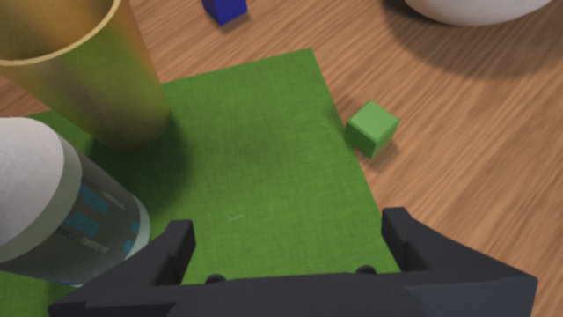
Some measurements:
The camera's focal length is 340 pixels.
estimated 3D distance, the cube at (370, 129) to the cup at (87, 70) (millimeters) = 163
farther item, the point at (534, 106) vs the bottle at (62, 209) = point at (534, 106)
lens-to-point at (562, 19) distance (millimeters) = 284
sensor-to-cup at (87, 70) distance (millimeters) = 170
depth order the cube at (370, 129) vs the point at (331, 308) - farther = cube at (370, 129)
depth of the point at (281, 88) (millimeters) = 268
